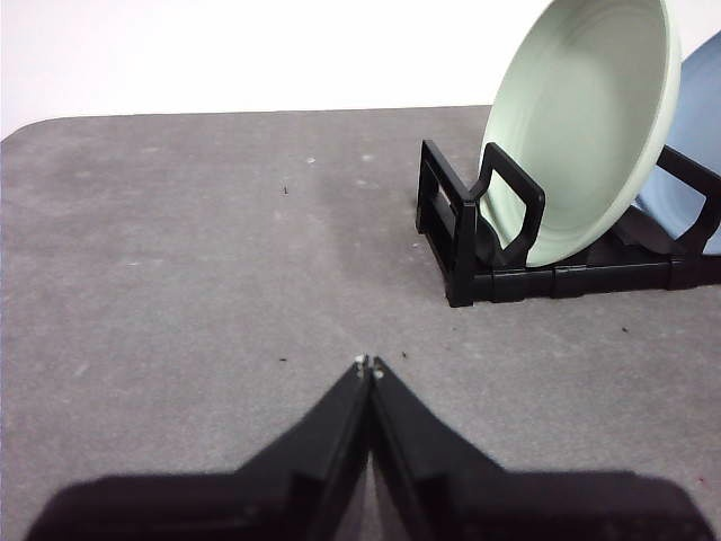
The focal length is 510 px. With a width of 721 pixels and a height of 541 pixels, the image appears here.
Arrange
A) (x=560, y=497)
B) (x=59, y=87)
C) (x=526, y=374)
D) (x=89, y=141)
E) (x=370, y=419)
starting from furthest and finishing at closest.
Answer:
(x=59, y=87), (x=89, y=141), (x=526, y=374), (x=370, y=419), (x=560, y=497)

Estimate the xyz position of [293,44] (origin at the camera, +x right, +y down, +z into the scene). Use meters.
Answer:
(-0.104, -0.310, 0.702)

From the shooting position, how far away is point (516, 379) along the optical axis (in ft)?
0.98

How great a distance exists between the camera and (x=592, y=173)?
0.34 meters

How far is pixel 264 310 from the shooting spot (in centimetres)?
35.3

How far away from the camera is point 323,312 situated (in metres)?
0.35

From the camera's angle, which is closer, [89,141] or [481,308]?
[481,308]

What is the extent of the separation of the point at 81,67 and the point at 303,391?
624 millimetres

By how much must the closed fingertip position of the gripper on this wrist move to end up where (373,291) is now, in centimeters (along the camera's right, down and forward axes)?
(0.3, -1.2, 24.0)

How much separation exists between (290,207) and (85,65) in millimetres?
421

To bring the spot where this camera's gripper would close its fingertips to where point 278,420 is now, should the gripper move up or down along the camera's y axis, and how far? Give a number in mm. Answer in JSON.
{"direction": "down", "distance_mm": 53}

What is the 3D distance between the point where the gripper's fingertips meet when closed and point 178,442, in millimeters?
173

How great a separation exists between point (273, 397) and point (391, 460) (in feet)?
0.68

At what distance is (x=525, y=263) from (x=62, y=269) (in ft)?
1.13

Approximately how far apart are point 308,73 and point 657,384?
606mm

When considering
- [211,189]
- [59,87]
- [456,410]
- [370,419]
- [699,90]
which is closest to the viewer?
[370,419]

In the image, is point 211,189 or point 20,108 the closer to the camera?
point 211,189

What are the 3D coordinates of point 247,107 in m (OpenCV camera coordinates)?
(-0.176, -0.237, 0.742)

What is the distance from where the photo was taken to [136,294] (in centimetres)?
36.6

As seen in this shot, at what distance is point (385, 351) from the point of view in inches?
12.60

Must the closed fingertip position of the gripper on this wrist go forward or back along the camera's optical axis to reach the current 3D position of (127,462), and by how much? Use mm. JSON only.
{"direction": "forward", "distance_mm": 119}

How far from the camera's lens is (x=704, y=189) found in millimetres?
364

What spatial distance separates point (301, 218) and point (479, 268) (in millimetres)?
182

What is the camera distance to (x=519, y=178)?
357 mm

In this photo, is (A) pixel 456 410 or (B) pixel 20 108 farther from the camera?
(B) pixel 20 108

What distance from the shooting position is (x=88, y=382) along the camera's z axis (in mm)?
295

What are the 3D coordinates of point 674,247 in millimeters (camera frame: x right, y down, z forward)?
(223, -18, 376)
